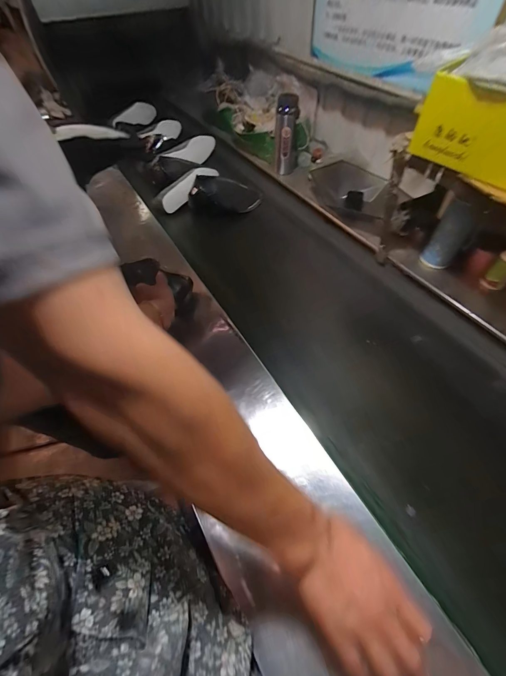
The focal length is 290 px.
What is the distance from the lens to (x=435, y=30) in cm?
68.2

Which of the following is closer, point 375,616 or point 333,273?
point 375,616

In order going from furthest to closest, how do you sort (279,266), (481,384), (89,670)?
1. (279,266)
2. (481,384)
3. (89,670)

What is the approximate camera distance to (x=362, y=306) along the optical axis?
30.79 inches

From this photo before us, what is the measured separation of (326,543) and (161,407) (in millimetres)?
222

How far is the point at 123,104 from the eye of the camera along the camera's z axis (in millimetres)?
1349

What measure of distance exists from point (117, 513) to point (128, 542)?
4.3 cm

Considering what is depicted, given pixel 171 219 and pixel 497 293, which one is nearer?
pixel 497 293

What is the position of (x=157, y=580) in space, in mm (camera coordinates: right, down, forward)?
(-116, 293, 350)

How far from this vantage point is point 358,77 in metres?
0.836

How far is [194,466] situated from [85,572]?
0.748 feet

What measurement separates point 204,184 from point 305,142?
519 millimetres

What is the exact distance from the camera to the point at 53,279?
13.8 centimetres

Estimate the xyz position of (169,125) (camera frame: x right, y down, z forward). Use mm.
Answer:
(-370, -936, 1277)

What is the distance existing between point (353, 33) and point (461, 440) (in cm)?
121.1

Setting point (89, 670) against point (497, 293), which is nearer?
point (89, 670)

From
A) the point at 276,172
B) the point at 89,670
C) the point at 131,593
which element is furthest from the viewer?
the point at 276,172

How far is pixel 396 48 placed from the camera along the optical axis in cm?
77.1

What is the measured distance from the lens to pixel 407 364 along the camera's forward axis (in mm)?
763

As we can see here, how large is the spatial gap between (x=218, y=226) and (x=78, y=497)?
0.841m

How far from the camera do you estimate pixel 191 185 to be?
3.191 ft

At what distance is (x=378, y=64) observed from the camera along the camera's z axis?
80.5 centimetres

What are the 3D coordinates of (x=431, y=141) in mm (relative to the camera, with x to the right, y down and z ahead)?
(327, -360, 529)
